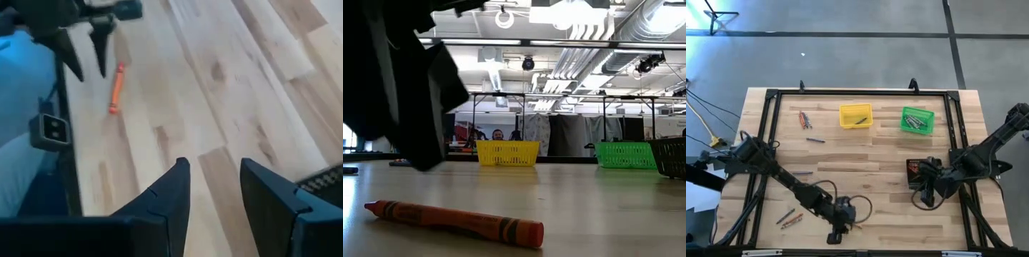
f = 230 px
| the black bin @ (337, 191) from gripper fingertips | 7 inches |
